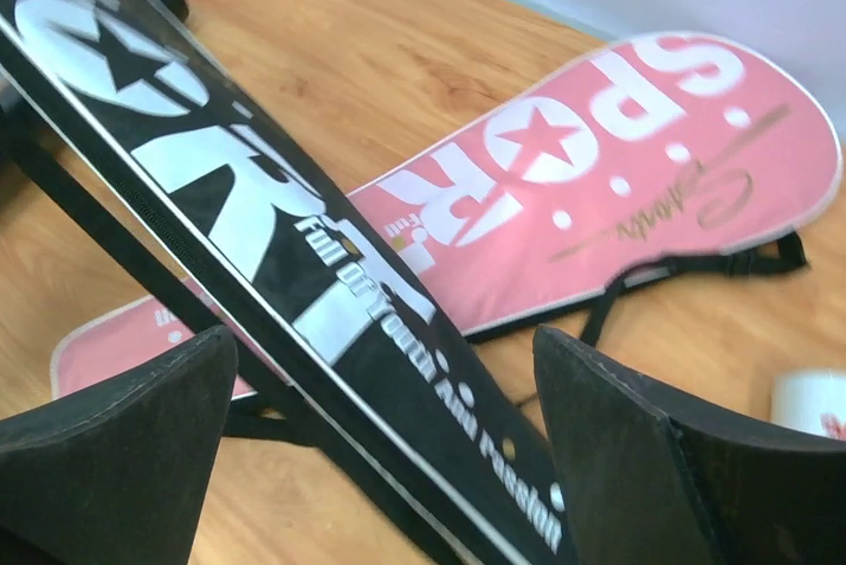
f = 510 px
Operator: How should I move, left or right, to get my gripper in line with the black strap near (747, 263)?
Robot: The black strap near (747, 263)? right.
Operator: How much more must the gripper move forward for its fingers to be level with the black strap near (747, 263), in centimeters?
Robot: I'd say 18.4 centimeters.
